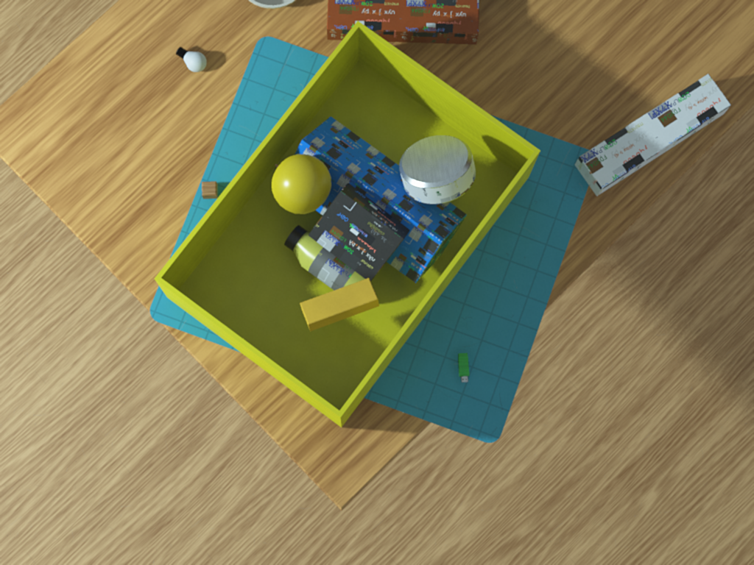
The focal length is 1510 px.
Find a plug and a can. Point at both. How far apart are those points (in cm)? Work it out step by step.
Plug: pixel (463, 367), depth ~ 178.2 cm
Can: pixel (437, 169), depth ~ 171.2 cm
Offset in the image plane ~ 23.2 cm
Depth offset = 178.2 - 171.2 = 7.0 cm
Total distance = sqrt(offset in the image plane**2 + depth offset**2) = sqrt(23.2**2 + 7.0**2) = 24.2 cm
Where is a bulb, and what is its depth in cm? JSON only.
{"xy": [192, 59], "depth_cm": 183.1}
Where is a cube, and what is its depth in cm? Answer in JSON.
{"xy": [209, 190], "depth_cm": 180.7}
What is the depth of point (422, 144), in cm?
174.5
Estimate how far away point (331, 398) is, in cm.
177.7
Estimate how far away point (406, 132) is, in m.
1.839
